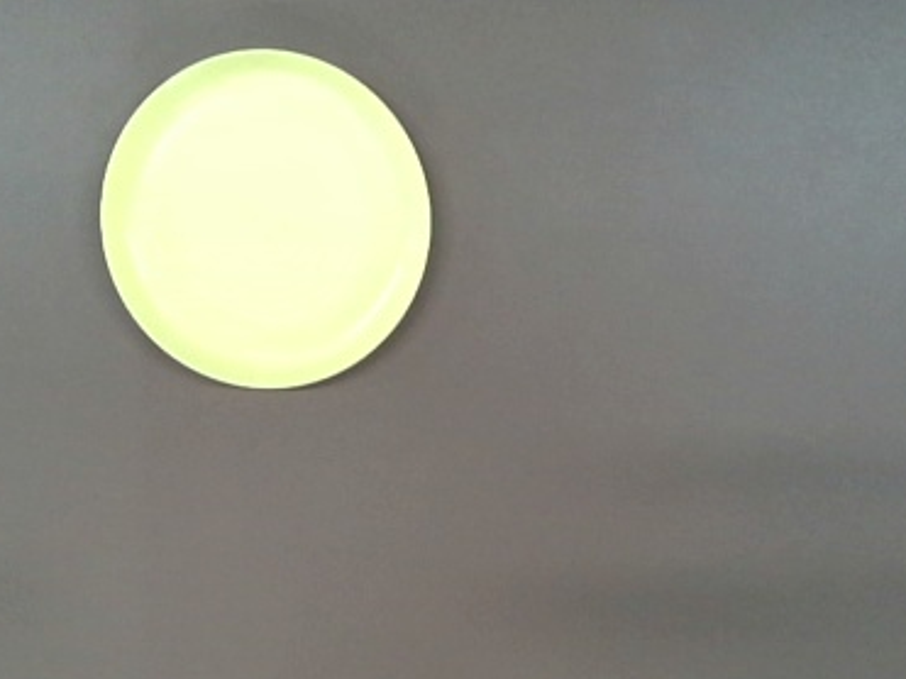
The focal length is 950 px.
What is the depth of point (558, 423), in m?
0.574
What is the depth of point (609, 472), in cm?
58.1
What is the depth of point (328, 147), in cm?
53.4
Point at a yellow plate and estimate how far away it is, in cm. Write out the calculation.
Pixel: (267, 216)
Endpoints: (264, 50), (264, 387)
Apparent span = 387 - 50 = 337 px
Real span ≈ 18.7 cm
Distance from the camera = focal length × real span / apparent span = 950 × 18.7 / 337 = 52.7 cm
